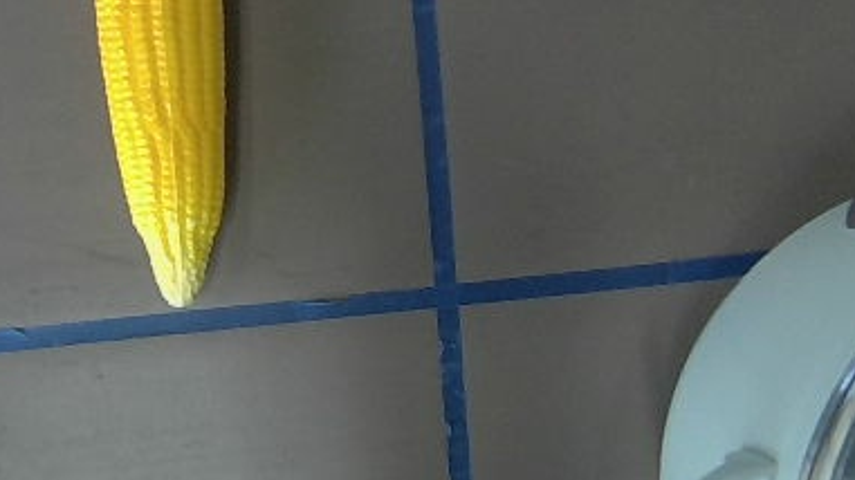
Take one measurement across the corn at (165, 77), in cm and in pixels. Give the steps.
True size ~ 4.6 cm
Opposite edges: (106, 82), (223, 73)
Apparent size = sqrt((223 - 106)**2 + (82 - 73)**2) = 117 px
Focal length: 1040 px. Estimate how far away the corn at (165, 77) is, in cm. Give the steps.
Distance = focal length * true size / apparent size = 1040 * 4.6 / 117 = 40.9 cm
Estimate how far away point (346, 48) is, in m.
0.439
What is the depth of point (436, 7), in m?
0.436
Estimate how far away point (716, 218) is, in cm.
44.9
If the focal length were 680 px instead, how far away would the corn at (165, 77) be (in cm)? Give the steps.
Distance = focal length * true size / apparent size = 680 * 4.6 / 117 = 26.7 cm
